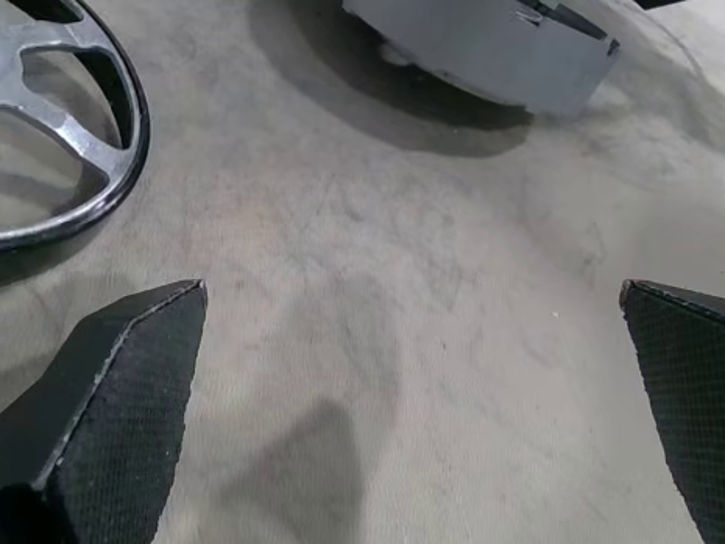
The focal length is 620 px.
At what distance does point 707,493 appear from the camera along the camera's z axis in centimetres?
7.9

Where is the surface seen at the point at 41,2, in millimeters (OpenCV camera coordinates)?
(-75, -63, 140)

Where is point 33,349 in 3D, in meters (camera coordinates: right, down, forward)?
(-0.062, 0.015, 0.116)

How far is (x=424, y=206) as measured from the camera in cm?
18.6

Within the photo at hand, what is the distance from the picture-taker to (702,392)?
0.08 m

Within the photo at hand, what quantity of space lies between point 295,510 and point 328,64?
0.14 meters

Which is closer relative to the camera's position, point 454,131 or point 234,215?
point 234,215

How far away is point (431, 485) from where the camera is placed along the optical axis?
0.448ft

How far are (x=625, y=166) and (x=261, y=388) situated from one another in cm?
18.4

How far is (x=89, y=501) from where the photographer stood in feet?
0.21

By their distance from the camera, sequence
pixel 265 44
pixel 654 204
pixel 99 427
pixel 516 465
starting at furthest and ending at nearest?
pixel 654 204, pixel 265 44, pixel 516 465, pixel 99 427

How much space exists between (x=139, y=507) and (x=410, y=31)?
0.15 m

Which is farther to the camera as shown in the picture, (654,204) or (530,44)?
(654,204)

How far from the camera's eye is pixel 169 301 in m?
0.09

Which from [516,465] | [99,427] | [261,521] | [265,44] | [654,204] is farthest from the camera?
[654,204]

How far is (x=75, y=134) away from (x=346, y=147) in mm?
83

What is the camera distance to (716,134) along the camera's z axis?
0.975 ft

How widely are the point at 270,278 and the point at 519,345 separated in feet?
0.23

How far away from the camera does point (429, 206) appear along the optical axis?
187 mm

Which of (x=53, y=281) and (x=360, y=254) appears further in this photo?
(x=360, y=254)

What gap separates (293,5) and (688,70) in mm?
235

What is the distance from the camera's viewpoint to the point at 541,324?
0.581 ft

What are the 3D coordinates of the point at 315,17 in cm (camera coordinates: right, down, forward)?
(-1.6, -9.0, 21.3)
